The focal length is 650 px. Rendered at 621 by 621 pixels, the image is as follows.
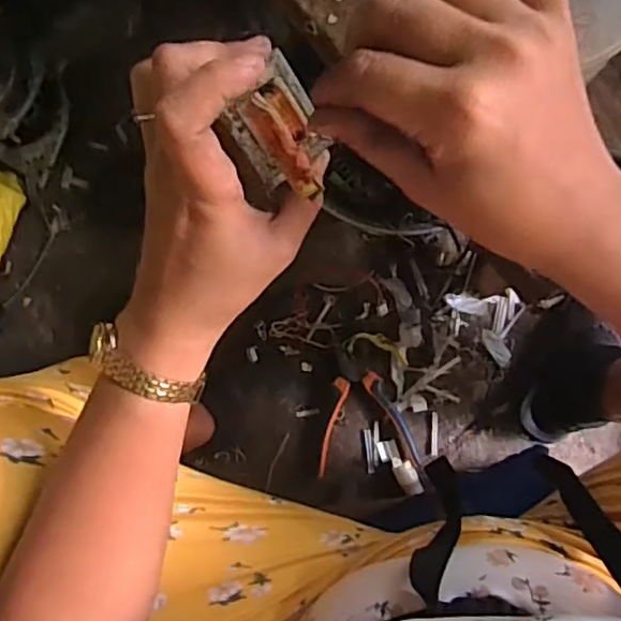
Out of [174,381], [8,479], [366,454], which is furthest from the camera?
[366,454]

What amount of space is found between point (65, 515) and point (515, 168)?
270 millimetres

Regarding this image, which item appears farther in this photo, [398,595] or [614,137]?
[614,137]

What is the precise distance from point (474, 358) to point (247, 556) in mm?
451

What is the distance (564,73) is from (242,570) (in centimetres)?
36.5

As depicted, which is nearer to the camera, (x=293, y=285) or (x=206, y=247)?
(x=206, y=247)

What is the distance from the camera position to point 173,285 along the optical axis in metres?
0.32

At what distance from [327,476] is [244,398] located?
5.74 inches

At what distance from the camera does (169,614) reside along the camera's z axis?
41.3cm

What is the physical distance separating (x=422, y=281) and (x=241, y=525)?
44.3cm

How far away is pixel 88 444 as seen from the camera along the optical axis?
332mm

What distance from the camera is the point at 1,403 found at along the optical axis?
42.1 cm

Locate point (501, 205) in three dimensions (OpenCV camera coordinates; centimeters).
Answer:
(7.3, -3.9, 24.4)

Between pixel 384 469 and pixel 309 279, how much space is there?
255 millimetres

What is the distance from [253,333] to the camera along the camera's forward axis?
2.716 ft

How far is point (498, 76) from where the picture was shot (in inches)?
8.56

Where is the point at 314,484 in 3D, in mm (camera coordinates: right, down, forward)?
(6, 220, 799)

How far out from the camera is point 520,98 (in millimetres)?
222

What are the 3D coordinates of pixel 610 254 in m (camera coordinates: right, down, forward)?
(0.120, -0.022, 0.254)

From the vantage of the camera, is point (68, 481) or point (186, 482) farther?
point (186, 482)

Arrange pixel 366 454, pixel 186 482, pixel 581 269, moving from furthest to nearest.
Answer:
pixel 366 454 > pixel 186 482 > pixel 581 269

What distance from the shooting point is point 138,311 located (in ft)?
1.09

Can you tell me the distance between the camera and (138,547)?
34.1cm
